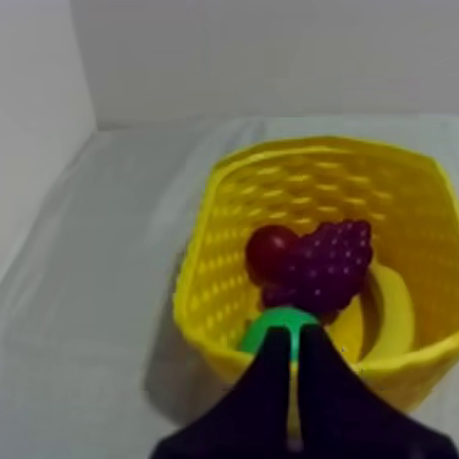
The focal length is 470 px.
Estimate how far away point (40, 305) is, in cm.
44.0
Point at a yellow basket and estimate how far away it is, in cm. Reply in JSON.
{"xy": [302, 182], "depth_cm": 43.0}
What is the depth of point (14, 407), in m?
0.345
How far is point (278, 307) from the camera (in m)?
0.372
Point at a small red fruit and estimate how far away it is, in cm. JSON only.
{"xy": [272, 239], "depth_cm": 40.9}
